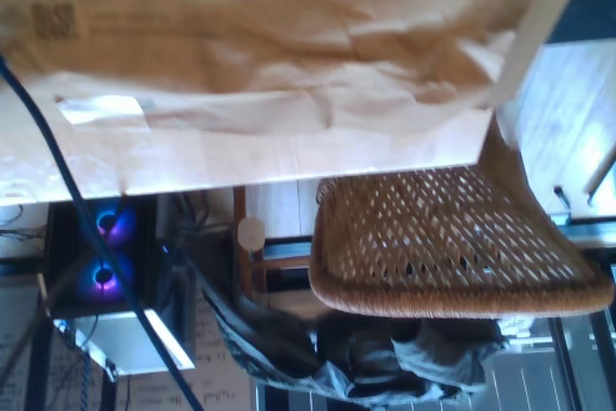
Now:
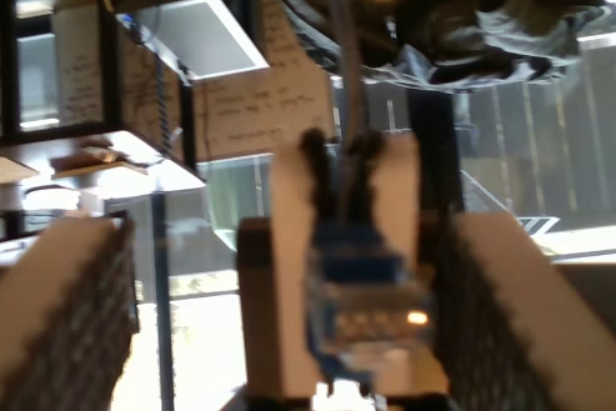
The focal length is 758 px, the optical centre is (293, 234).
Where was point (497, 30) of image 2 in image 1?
[410, 358]
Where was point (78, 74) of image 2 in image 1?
[2, 352]
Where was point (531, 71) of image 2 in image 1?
[442, 393]
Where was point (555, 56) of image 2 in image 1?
[462, 384]
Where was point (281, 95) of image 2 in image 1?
[205, 388]
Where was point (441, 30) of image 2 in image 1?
[360, 351]
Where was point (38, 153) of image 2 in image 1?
out of view
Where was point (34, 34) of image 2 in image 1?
out of view
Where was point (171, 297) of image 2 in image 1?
out of view
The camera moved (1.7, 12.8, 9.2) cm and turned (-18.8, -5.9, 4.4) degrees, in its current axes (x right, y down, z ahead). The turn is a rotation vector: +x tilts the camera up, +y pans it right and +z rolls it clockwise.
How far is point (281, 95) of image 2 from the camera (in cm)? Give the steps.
In image 1: (205, 388)
Lens distortion: small
With the camera's turn undone = (205, 388) rotated by (18.8, 5.9, -4.4) degrees = (287, 140)
Disparity in y = 140 - 95 = 45 px
Pixels from centre = 140 - 234 = -94 px
Depth = (focal length · move down - pixels from centre · move ahead) / disparity = (758 · 12.8 - (-94) · 9.2) / 45 = (9702.4 - (-864.8)) / 45 = 10567.2 / 45 = 234.8 cm
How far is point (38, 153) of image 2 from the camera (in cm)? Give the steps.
In image 1: out of view, so can't triangulate
Depth ≈ 173.1 cm
